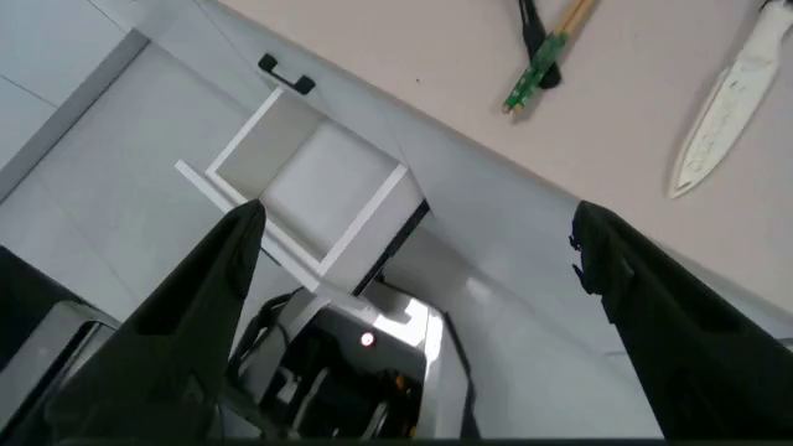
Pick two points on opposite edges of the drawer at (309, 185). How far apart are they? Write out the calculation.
True size ≈ 34.9 cm
Opposite edges: (243, 126), (383, 251)
Size in the image = sqrt((383 - 243)^2 + (251 - 126)^2) = 188 px
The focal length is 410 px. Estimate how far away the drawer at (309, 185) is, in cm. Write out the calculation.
Depth = focal length * true size / size in the image = 410 * 34.9 / 188 = 76.1 cm
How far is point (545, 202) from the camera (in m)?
0.312
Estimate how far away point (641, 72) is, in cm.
29.1
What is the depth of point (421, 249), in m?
1.092
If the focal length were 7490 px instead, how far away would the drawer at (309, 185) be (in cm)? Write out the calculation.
Depth = focal length * true size / size in the image = 7490 * 34.9 / 188 = 1390.4 cm
